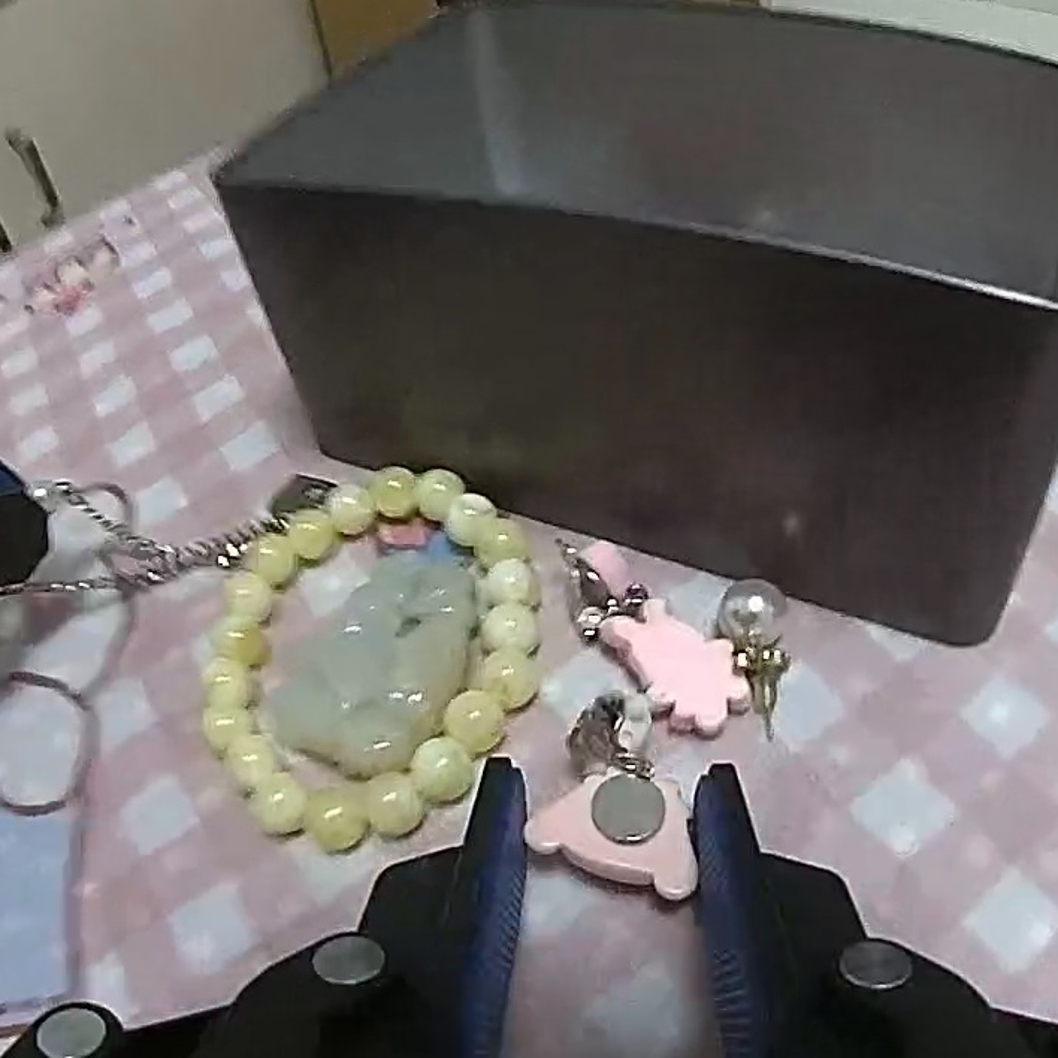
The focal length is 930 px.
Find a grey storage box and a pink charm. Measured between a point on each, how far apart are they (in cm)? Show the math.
Grey storage box: pixel (710, 286), depth ≈ 11.4 cm
Pink charm: pixel (626, 839), depth ≈ 12.4 cm
Offset in the image plane ≈ 7.4 cm
Depth offset = 12.4 - 11.4 = 1.0 cm
Distance = √(offset in the image plane² + depth offset²) = √(7.4² + 1.0²) = 7.5 cm
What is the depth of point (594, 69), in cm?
19.0
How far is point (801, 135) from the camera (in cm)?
18.3
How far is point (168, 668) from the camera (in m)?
0.16
